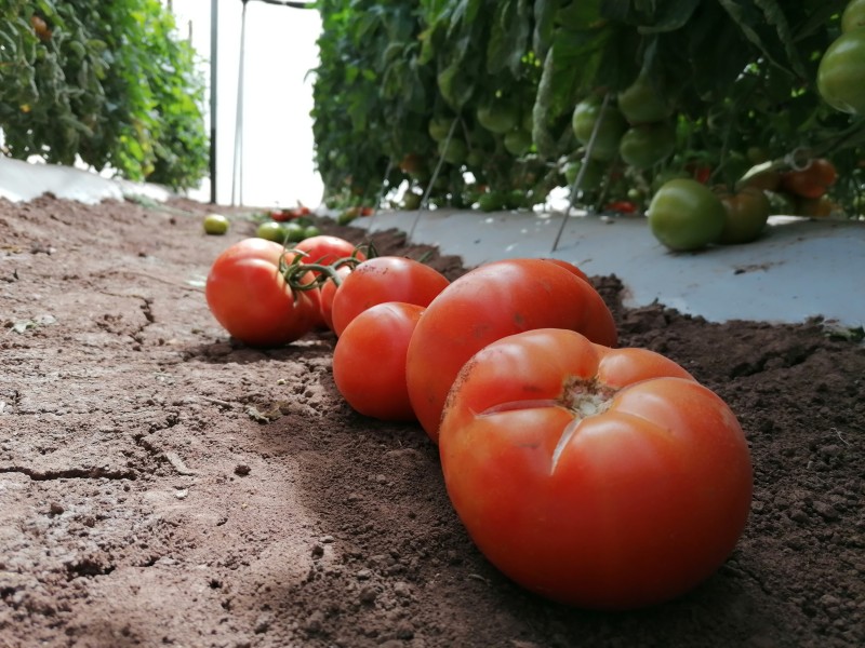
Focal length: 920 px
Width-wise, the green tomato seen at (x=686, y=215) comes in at 7.3 centimetres.
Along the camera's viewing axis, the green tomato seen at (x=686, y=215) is 87.0 centimetres out.
